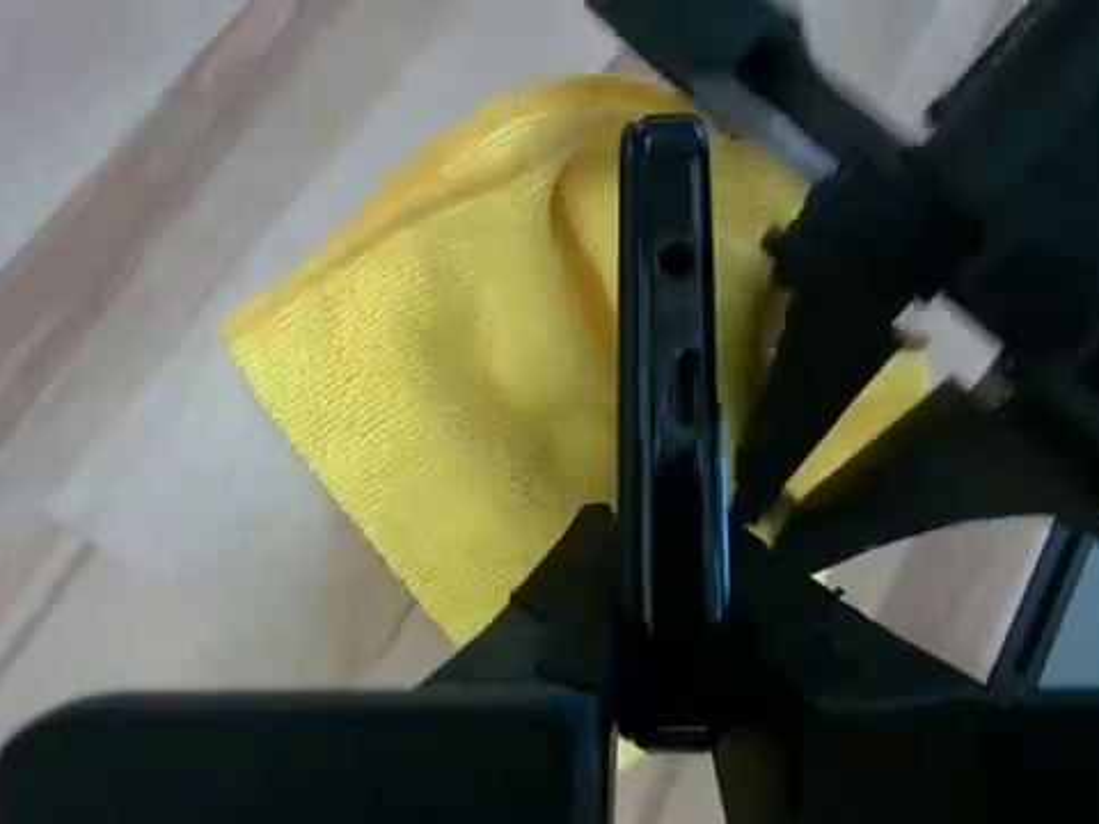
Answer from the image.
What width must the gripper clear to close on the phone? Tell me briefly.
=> Maybe 1.1 centimeters.
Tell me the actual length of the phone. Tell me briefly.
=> Probably 7.0 centimeters.
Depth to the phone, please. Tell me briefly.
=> 8.0 centimeters, roughly.
